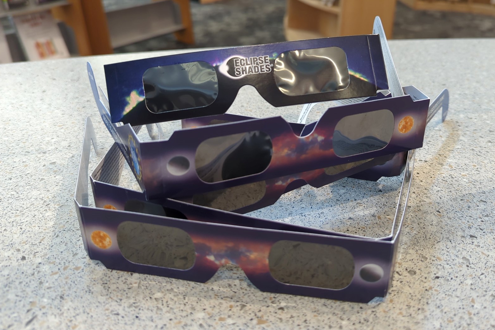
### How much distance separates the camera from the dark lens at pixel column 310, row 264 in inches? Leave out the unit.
9.6

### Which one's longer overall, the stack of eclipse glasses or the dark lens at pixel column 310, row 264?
stack of eclipse glasses

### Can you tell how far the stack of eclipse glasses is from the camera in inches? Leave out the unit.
9.8

